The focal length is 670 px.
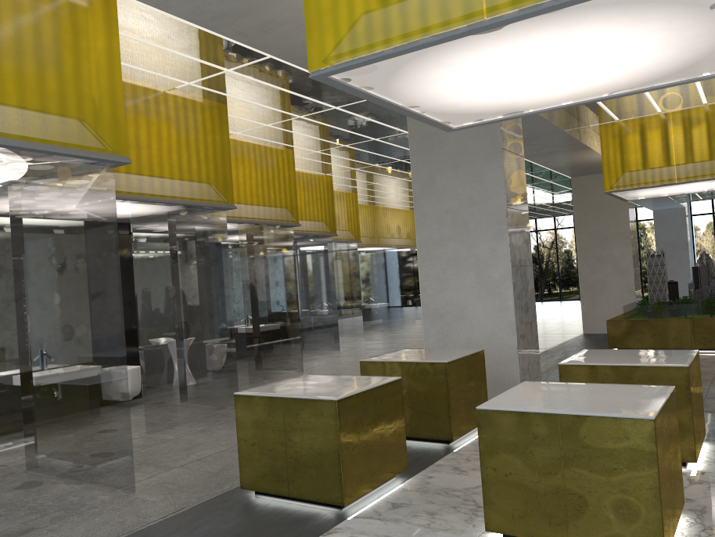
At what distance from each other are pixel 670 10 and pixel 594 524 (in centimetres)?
393

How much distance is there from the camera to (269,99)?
12.9m

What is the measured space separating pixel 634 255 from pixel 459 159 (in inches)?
561

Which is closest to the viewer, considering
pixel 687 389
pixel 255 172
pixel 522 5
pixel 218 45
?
pixel 522 5

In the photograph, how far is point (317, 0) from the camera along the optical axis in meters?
5.98

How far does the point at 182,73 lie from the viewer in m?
10.7

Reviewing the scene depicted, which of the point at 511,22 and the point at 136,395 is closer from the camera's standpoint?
the point at 511,22

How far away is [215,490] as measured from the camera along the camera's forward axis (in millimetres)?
7460

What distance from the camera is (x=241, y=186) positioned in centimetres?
1571

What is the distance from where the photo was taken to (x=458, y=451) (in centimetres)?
913

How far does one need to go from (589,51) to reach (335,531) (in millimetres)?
4824

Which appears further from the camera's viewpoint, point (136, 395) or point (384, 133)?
point (384, 133)

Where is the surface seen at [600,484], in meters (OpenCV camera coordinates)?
(1.80, 1.66, 5.61)

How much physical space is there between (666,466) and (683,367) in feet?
8.54

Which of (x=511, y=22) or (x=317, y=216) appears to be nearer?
(x=511, y=22)

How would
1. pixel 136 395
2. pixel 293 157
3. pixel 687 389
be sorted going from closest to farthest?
pixel 687 389 → pixel 136 395 → pixel 293 157

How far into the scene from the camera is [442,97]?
7368 millimetres

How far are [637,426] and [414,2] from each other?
3649 mm

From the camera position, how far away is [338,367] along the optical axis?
1834 cm

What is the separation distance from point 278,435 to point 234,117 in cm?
868

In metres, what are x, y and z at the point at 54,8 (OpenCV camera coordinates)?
(-3.20, -2.81, 6.72)

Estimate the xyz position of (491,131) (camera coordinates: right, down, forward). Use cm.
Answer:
(220, -231, 1215)

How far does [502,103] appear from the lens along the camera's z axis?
7959 mm
